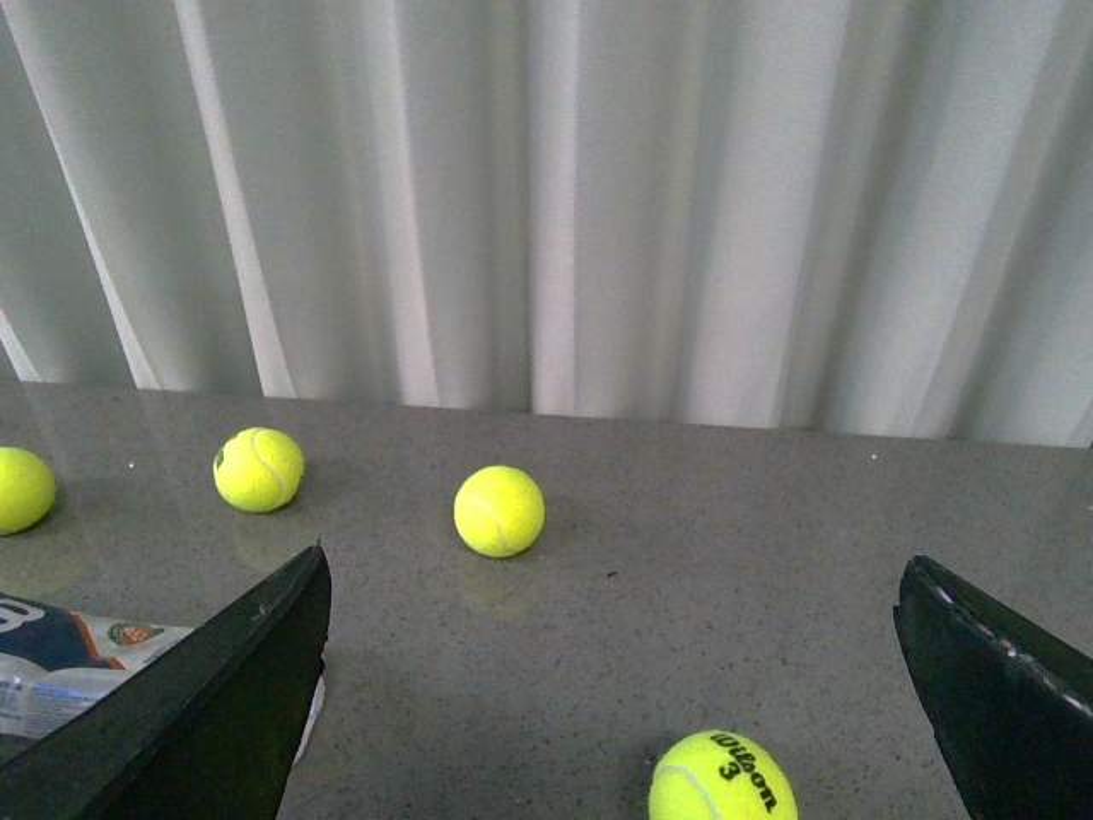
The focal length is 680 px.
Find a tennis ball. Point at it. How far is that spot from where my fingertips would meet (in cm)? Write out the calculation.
Where the fingertips would meet: at (600, 571), depth ≈ 10.0 cm
Tennis ball: at (714, 776), depth ≈ 31.1 cm
Ahead = object depth - fingertip depth = 31.1 - 10.0 = 21.1 cm
Right of the fingertips ≈ 6.9 cm
Down from the fingertips ≈ 14.2 cm
Distance = √(ahead² + right² + down²) = √(21.1² + 6.9² + 14.2²) = 26.4 cm
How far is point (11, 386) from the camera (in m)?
0.767
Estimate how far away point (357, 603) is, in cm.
48.3
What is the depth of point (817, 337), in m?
0.686
